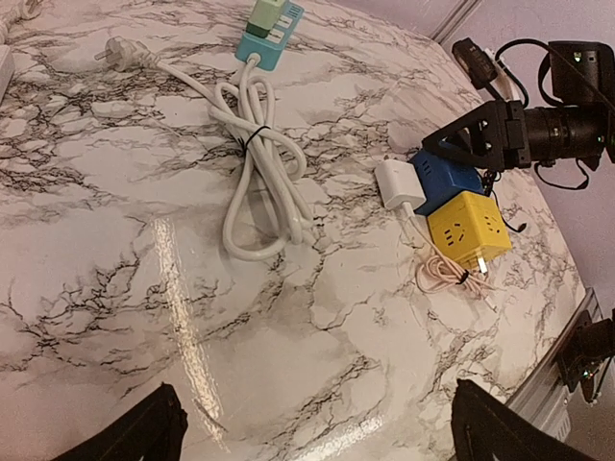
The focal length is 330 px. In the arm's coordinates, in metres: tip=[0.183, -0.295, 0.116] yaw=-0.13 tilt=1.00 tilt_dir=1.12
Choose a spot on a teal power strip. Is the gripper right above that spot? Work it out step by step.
Teal power strip: at (270, 47)
Spot straight below the gripper: (239, 399)
Gap right in the picture ≈ -0.011 m, after correcting for the viewing angle (in raw pixels, the point is right of the landing spot)
Gap up in the picture ≈ 0.328 m
Picture right, in the arm's axes = (cos(yaw), sin(yaw)) = (cos(-0.13), sin(-0.13)) = (0.992, -0.130)
Picture up, in the arm's axes = (-sin(yaw), cos(yaw)) = (0.130, 0.992)
Move = gap right * picture right + gap up * picture up = -0.011 * (0.992, -0.130) + 0.328 * (0.130, 0.992) = (0.032, 0.327) m
Goal = tip + move = (0.183, -0.295) + (0.032, 0.327) = (0.215, 0.032) m
Length of the move = sqrt(0.032^2 + 0.327^2) = 0.329 m
Lined up (within 0.02 m)? 0.329 >= 0.02, so no
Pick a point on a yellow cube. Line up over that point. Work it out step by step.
Yellow cube: at (466, 226)
Spot straight below the gripper: (239, 399)
Gap right in the picture ≈ 0.188 m
Gap up in the picture ≈ 0.144 m
Picture right, in the arm's axes = (cos(yaw), sin(yaw)) = (cos(-0.13), sin(-0.13)) = (0.992, -0.130)
Picture up, in the arm's axes = (-sin(yaw), cos(yaw)) = (0.130, 0.992)
Move = gap right * picture right + gap up * picture up = 0.188 * (0.992, -0.130) + 0.144 * (0.130, 0.992) = (0.205, 0.118) m
Goal = tip + move = (0.183, -0.295) + (0.205, 0.118) = (0.388, -0.177) m
Length of the move = sqrt(0.205^2 + 0.118^2) = 0.237 m
Lined up to begin with (within 0.02 m)? 0.237 >= 0.02, so no
